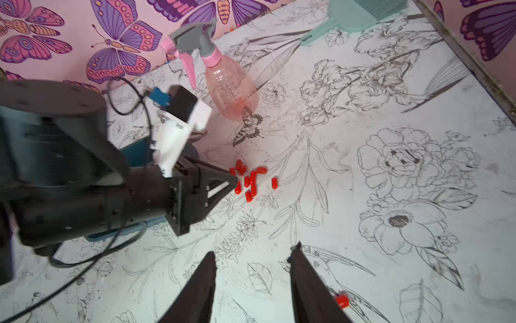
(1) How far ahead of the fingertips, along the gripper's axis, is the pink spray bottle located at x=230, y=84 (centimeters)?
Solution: about 26.9 centimeters
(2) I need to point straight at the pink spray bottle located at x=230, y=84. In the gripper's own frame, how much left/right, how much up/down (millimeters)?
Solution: left by 43 millimeters / up by 54 millimeters
